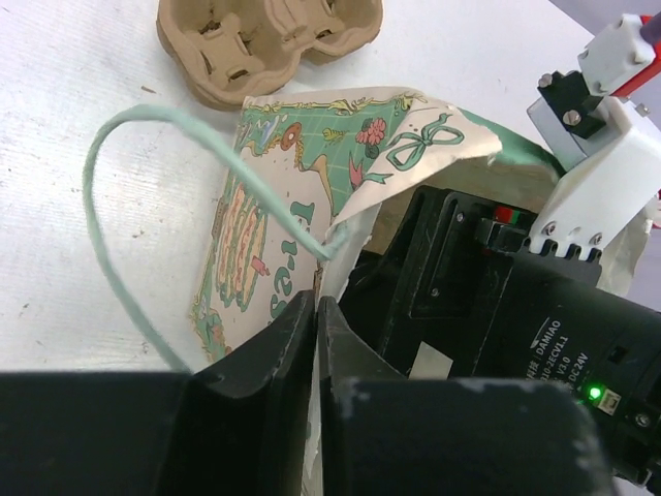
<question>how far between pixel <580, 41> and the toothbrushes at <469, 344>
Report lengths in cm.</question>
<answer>I can't spot any toothbrushes.</answer>
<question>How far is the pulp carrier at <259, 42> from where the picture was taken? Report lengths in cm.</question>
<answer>37.1 cm</answer>
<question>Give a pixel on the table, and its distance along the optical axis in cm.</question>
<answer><62, 124>, 33.3 cm</answer>
